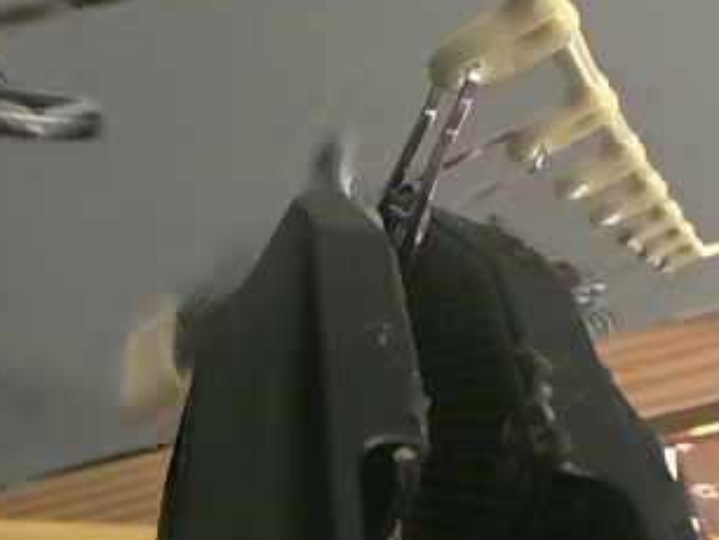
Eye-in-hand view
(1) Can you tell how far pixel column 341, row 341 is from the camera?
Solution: 6.8 cm
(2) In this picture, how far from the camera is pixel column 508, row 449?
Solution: 6.8 cm
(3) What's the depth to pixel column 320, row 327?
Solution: 6.8 cm
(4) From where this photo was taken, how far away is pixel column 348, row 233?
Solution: 8.0 cm
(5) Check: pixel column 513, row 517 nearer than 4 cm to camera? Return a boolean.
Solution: False
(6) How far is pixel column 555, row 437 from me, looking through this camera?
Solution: 6.6 cm
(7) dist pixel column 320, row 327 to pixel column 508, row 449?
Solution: 1.6 cm
